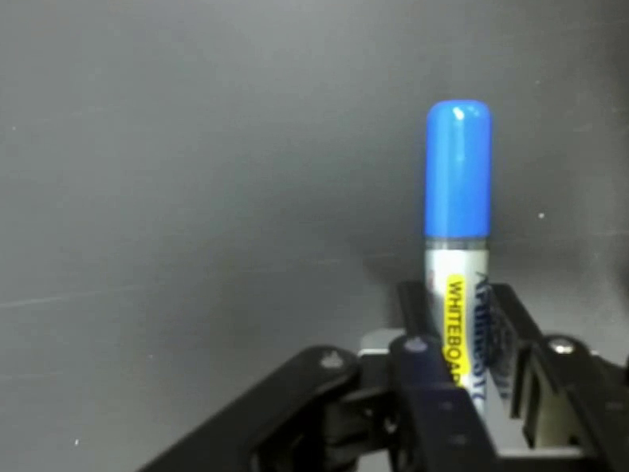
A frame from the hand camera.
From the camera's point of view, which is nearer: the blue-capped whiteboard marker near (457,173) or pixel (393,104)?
The blue-capped whiteboard marker near (457,173) is nearer the lens.
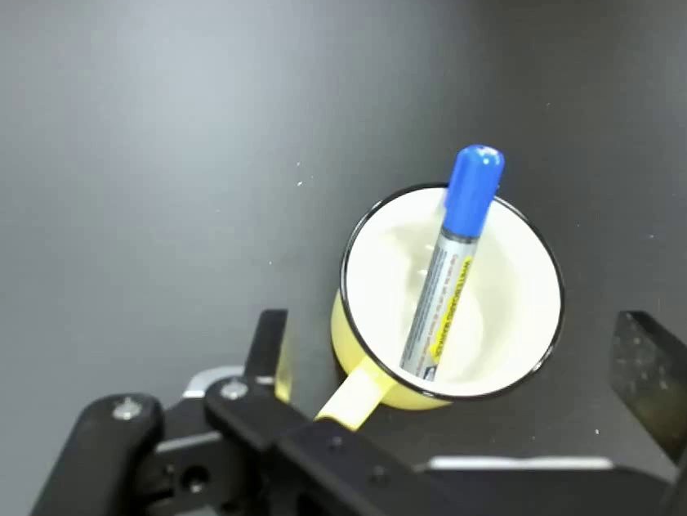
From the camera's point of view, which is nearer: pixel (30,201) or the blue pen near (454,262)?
The blue pen near (454,262) is nearer the lens.
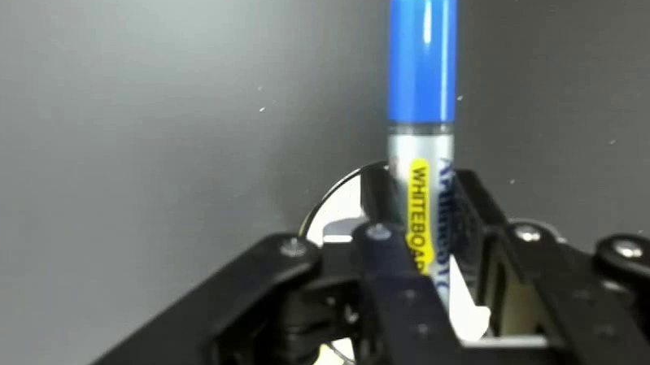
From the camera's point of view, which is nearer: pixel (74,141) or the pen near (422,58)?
The pen near (422,58) is nearer the lens.
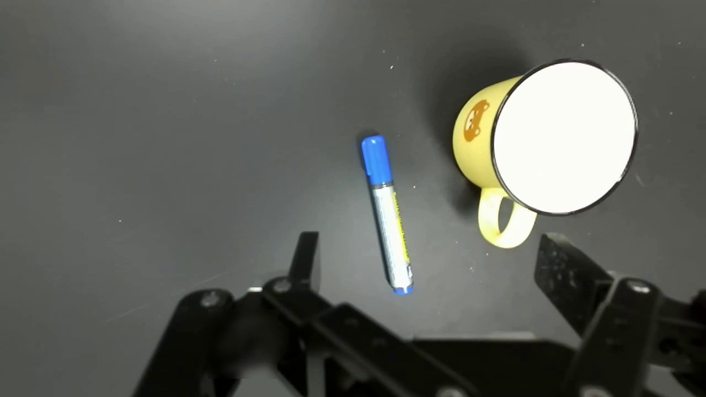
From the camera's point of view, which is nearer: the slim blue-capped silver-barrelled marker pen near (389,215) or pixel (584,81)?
Pixel (584,81) is nearer the lens.
